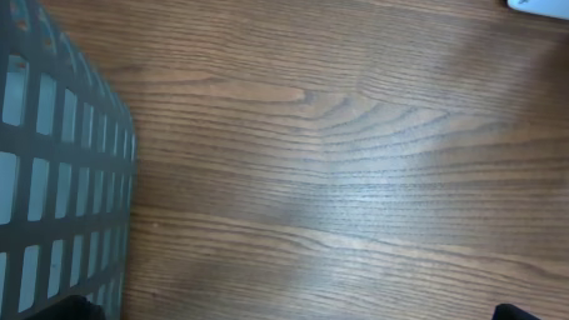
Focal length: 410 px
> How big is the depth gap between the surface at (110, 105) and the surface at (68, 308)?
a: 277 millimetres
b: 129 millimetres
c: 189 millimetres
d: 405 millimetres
c
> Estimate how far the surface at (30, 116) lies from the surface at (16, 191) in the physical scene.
30 millimetres
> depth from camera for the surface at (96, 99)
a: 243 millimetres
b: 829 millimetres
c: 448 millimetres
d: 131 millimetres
a
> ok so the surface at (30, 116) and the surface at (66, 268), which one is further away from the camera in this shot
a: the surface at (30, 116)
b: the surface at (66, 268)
b
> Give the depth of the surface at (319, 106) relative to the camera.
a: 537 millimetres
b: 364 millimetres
b
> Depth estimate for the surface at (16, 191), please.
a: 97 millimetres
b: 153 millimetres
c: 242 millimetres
b
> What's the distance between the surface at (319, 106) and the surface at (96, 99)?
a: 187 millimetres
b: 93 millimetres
a
